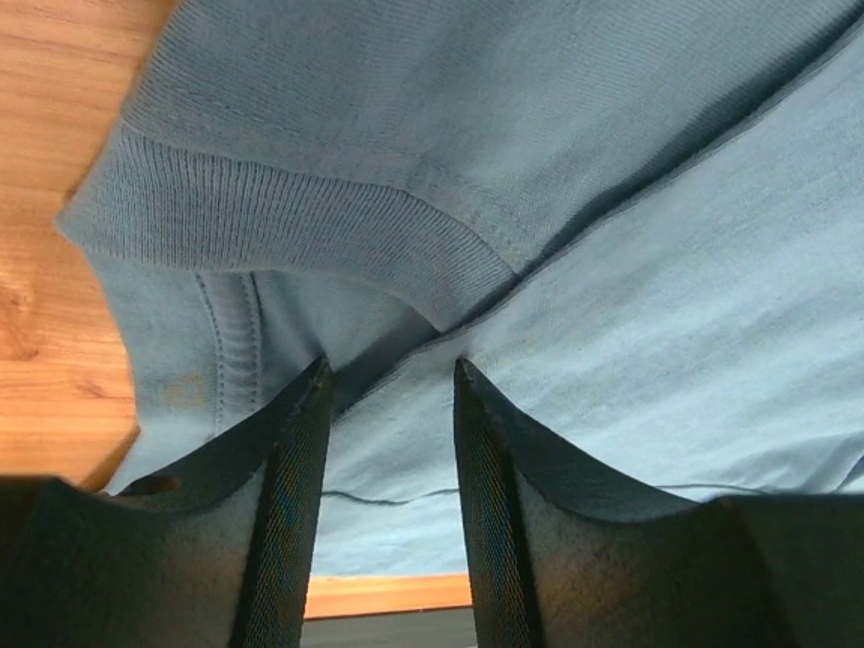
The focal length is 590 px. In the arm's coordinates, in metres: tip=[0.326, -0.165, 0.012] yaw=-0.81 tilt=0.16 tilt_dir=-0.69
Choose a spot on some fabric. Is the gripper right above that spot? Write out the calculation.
Fabric: at (556, 155)
Going straight down, the gripper lands at: (390, 372)
Gap right in the image ~ 0.030 m
Gap up in the image ~ 0.063 m
Image right, in the arm's axes = (cos(yaw), sin(yaw)) = (cos(-0.81), sin(-0.81)) = (0.689, -0.724)
Image up, in the arm's axes = (-sin(yaw), cos(yaw)) = (0.724, 0.689)
Move = gap right * image right + gap up * image up = 0.030 * (0.689, -0.724) + 0.063 * (0.724, 0.689) = (0.066, 0.022) m
Target = tip + move = (0.326, -0.165) + (0.066, 0.022) = (0.392, -0.143) m
Distance to move = sqrt(0.066**2 + 0.022**2) = 0.070 m
Lined up (within 0.02 m)? 0.070 >= 0.02, so no
